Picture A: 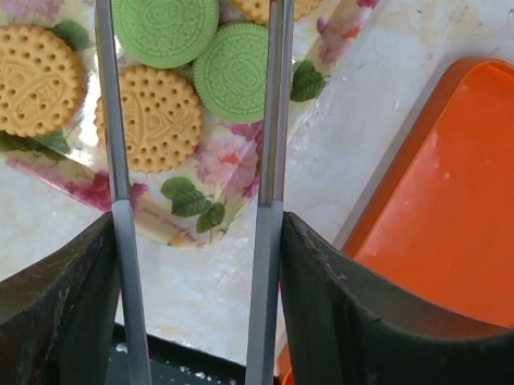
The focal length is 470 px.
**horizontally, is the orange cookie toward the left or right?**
left

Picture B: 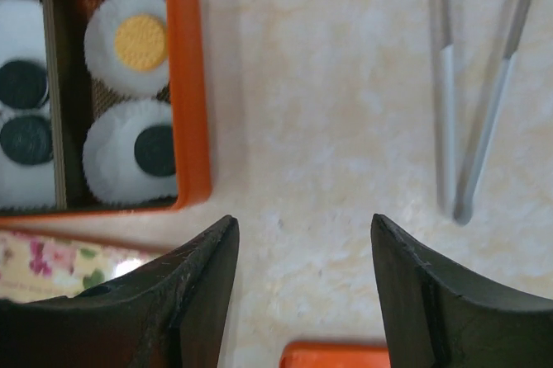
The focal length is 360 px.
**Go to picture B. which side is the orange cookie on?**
left

